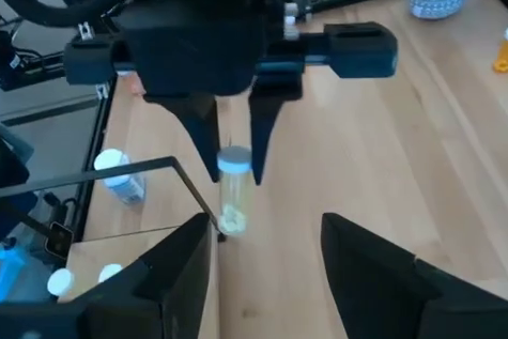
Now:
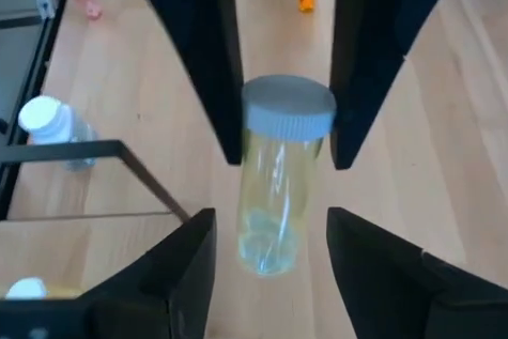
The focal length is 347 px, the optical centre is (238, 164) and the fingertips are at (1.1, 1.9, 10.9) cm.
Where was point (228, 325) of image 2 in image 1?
[258, 306]
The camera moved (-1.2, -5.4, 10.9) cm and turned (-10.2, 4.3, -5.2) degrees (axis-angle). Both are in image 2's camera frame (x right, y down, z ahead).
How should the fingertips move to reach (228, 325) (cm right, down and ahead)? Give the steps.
Match in image 1: (258, 306)
Lens distortion: small
With the camera's turn undone = (258, 306) rotated by (10.2, -4.3, 5.2) degrees = (222, 238)
Shift in y = 238 − 325 = -87 px
Pixels from centre = 238 − 164 = 74 px
Depth = (focal length × move down − pixels from centre × move ahead) ÷ shift = (347 × (-5.4) − 74 × 10.9) ÷ (-87) = (-1873.8 − 806.6) ÷ (-87) = -2680.4 ÷ (-87) = 30.8 cm
Right of the camera ≈ -0.9 cm
Down from the camera ≈ 14.5 cm
From the fingertips = (right, down, depth) − fingertips = (-0.9, 14.5, 30.8) − (1.1, 1.9, 10.9) = (-2.0, 12.6, 19.9) cm
Between the fingers? no
